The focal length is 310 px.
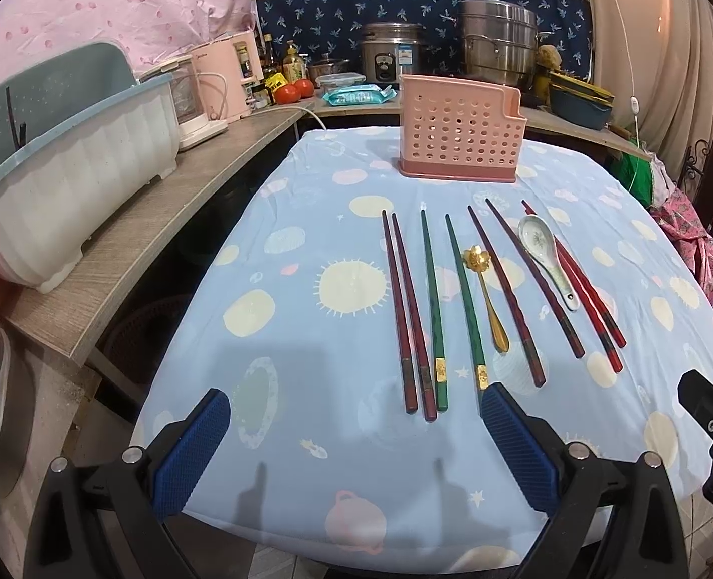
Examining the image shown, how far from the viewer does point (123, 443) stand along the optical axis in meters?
0.270

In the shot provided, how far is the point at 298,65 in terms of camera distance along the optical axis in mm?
952

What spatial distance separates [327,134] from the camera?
58.7cm

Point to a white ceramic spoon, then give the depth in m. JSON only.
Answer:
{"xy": [546, 253], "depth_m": 0.291}

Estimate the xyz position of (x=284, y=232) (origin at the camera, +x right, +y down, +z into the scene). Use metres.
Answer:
(-0.083, -0.066, 0.346)

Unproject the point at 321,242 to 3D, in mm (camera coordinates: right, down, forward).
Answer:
(-38, -50, 327)

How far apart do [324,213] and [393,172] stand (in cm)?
14.5

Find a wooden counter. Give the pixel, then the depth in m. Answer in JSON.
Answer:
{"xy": [152, 223], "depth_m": 0.318}

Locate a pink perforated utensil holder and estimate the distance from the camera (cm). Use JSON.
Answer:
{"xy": [461, 128], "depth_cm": 36.3}

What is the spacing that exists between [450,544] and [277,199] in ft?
1.380

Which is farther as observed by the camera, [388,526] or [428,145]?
[428,145]

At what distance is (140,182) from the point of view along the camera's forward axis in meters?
0.373

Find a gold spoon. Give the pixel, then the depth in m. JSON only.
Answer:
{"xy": [488, 298], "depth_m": 0.259}

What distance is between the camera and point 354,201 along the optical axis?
0.381m

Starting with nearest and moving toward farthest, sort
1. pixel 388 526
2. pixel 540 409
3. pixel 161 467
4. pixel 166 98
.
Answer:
pixel 161 467
pixel 388 526
pixel 540 409
pixel 166 98

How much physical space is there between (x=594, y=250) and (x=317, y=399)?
1.169 feet

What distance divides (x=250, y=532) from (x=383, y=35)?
47.36 inches

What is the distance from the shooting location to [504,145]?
381 millimetres

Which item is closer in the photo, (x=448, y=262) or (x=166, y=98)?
(x=448, y=262)

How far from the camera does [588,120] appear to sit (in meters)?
0.650

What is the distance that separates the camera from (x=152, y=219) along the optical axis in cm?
32.7
